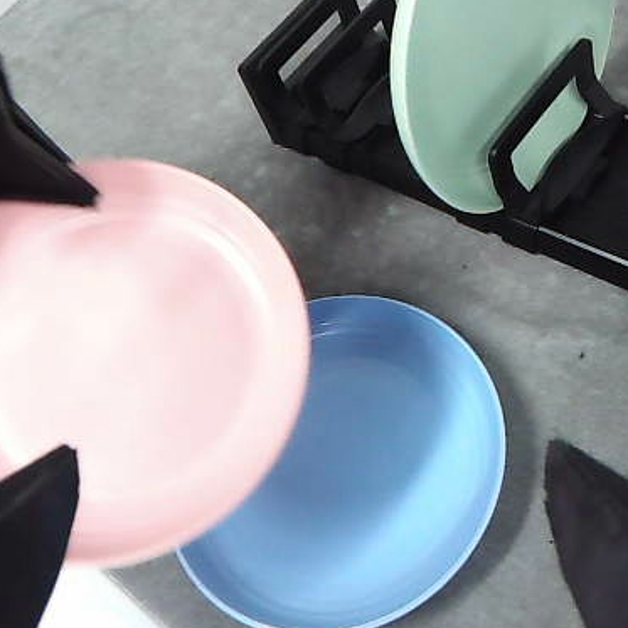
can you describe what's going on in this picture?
a few round plates are seen from above a grey surface, with a pink one on the left partly covering a blue one. a light green plate stands upright in a black rack near the top. dark gripper parts poke in from the edges.
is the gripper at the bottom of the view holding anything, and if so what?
nothing clearly gripped, its jaws are open
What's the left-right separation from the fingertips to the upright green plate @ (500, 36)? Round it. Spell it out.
Right: eleven centimetres
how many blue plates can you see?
there's one blue plate.
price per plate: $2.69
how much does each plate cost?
$2.69
